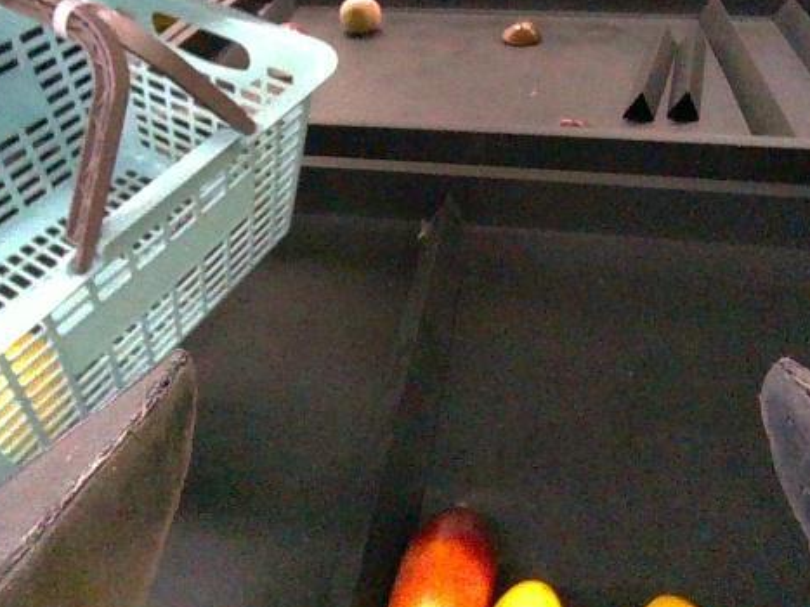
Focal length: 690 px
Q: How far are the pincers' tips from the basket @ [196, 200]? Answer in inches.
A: 14.0
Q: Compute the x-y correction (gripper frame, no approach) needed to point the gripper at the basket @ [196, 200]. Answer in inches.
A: 5.8 left, 5.1 down
